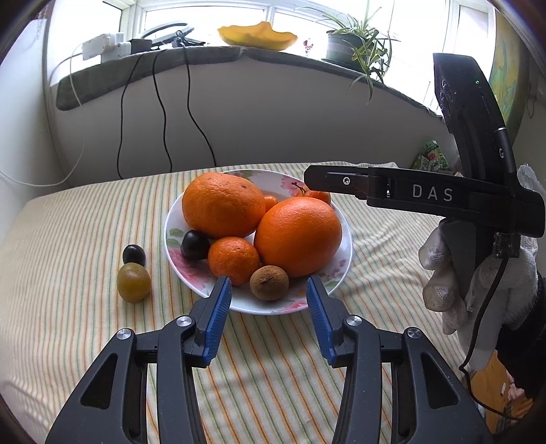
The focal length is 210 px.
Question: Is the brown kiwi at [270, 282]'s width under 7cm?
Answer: Yes.

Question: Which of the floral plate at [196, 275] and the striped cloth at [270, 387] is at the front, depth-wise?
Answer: The striped cloth is closest.

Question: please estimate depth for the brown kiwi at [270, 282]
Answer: Its depth is about 0.137m.

